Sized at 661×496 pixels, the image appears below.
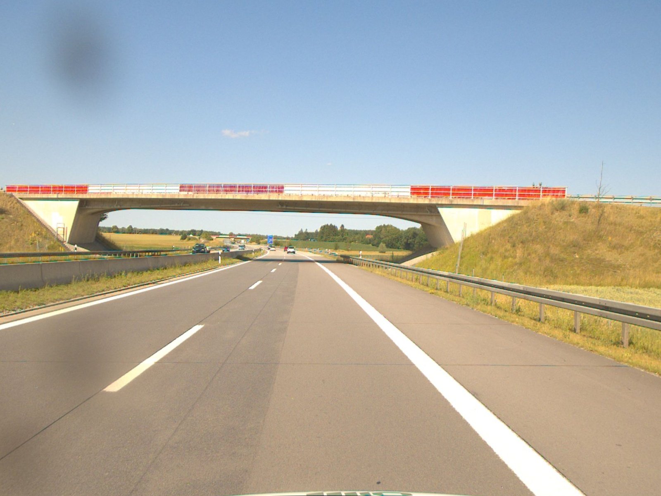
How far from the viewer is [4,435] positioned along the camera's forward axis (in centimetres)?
539

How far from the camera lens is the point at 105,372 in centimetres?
813

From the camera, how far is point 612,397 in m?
7.06

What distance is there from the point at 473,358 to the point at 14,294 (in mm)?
12710

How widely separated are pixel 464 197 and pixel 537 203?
22.6 ft

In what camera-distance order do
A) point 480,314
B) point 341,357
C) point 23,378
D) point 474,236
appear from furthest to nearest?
1. point 474,236
2. point 480,314
3. point 341,357
4. point 23,378

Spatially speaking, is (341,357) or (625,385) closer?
(625,385)

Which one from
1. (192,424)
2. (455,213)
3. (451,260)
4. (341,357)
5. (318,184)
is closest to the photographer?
(192,424)

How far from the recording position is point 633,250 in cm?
4620

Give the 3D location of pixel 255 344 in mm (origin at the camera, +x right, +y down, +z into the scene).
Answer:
(-1208, 1468, 10714)

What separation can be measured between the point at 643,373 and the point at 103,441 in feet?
21.7

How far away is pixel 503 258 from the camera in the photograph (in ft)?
157

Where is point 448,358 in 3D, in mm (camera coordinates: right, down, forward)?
(1670, 1482, 9441)

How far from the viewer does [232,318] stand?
14421mm

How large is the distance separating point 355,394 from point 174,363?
2957 millimetres

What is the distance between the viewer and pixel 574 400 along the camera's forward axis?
691 centimetres

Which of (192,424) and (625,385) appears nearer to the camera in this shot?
(192,424)

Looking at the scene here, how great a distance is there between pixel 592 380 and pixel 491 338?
12.2 feet

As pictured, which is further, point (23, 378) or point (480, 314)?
point (480, 314)

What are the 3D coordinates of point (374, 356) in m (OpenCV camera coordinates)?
(0.62, 1.47, 9.51)

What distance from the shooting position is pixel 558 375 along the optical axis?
326 inches

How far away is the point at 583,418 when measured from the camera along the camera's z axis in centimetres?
615

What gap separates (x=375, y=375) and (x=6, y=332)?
23.8 ft
